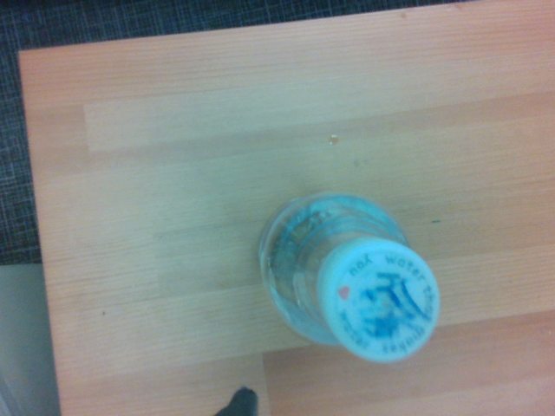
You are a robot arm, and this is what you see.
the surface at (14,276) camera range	633 millimeters
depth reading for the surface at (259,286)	341 millimeters
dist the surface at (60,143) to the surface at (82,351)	131 millimeters
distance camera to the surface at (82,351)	330 millimeters
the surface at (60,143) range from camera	333 millimeters
